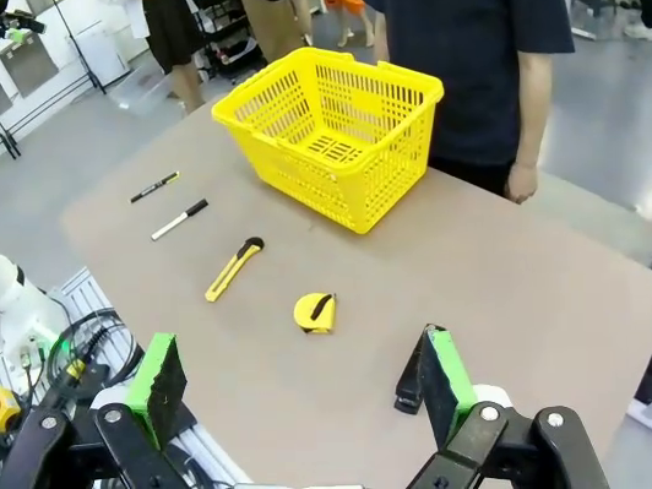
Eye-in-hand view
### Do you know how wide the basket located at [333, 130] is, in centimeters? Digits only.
37.0

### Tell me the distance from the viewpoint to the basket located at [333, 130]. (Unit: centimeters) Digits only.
95.0

